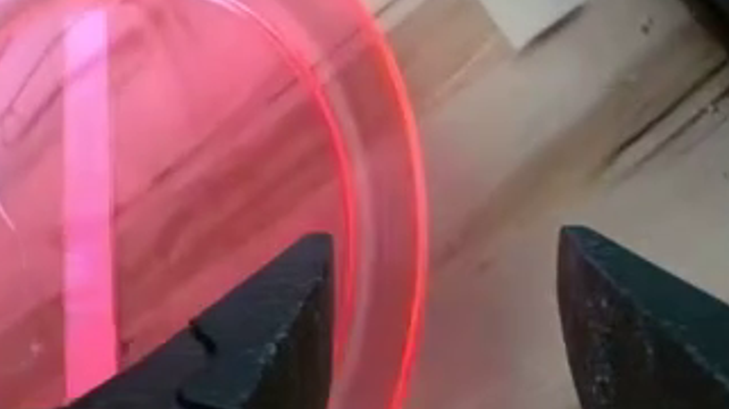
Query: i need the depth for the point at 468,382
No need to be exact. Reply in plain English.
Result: From where the picture was taken, the point at 468,382 is about 12 centimetres away.
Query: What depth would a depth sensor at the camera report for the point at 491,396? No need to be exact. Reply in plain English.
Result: Along the camera's viewing axis, the point at 491,396 is 12 centimetres out.
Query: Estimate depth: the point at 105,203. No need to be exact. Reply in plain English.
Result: In camera coordinates, the point at 105,203 has a depth of 16 centimetres.
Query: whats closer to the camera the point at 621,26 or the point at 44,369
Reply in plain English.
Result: Of the point at 621,26 and the point at 44,369, the one in front from the camera's view is the point at 621,26.
